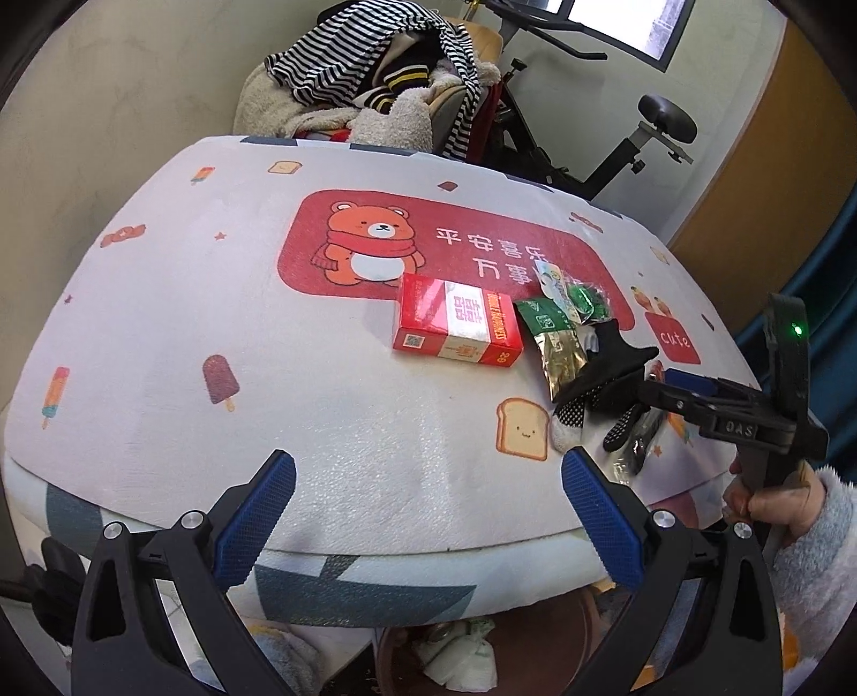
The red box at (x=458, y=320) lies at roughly 22.2 cm from the camera.
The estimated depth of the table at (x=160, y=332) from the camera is 18.5 cm.
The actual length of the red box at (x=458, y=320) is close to 9.0 cm.
